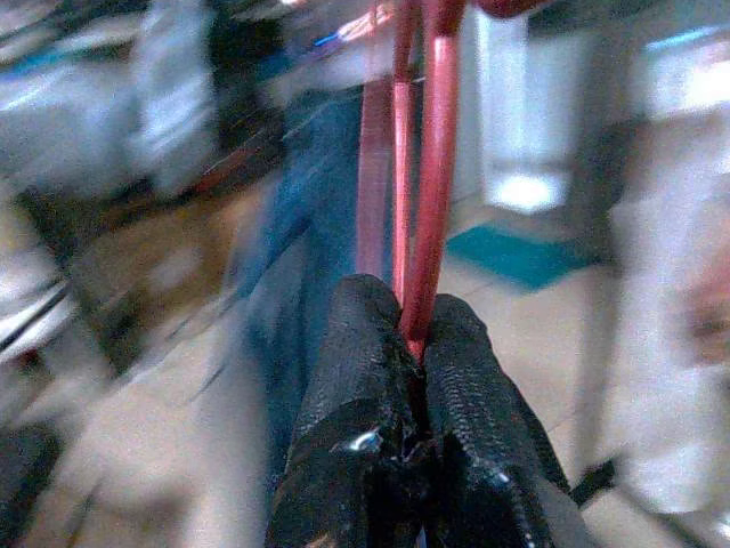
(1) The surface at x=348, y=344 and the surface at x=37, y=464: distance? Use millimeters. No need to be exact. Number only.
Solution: 1072
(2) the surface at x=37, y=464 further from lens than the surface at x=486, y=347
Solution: yes
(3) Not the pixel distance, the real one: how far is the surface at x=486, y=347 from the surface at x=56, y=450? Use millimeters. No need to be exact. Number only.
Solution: 1090
